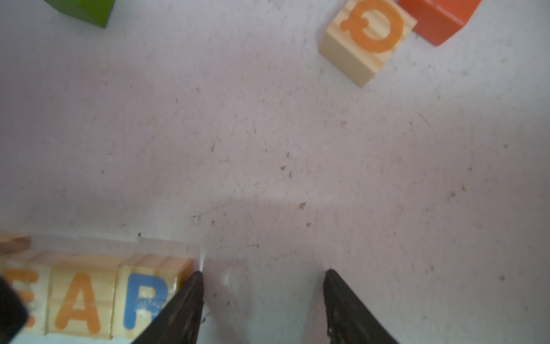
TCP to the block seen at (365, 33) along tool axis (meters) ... 0.043
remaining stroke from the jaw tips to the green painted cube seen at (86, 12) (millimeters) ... 58
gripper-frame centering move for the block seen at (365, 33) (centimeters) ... 4.5 right, then 10.1 up
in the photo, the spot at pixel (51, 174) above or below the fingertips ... above
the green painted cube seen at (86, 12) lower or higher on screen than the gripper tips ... higher
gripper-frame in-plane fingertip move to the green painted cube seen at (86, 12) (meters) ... 0.093 left, then 0.112 up
